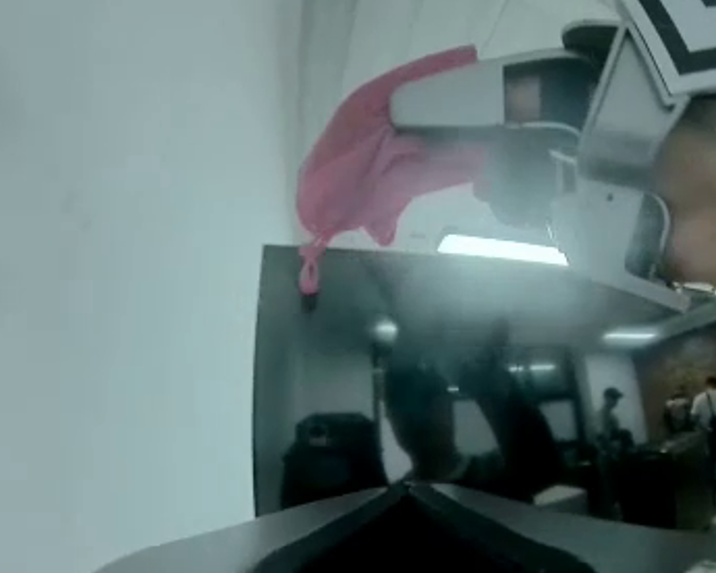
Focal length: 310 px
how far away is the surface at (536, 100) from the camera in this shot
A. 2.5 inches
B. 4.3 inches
B

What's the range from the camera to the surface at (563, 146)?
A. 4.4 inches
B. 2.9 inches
A

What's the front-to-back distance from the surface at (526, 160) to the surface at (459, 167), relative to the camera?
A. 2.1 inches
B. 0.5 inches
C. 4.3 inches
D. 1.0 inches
D

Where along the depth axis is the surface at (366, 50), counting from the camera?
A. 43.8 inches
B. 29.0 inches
A

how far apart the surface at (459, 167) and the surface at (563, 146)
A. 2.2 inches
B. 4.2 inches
A

